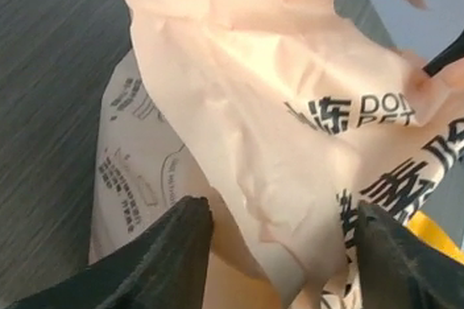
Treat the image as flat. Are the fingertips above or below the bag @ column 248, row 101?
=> Below.
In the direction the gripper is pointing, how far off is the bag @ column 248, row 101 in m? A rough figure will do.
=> 0.02 metres.
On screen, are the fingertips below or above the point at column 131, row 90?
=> Below.
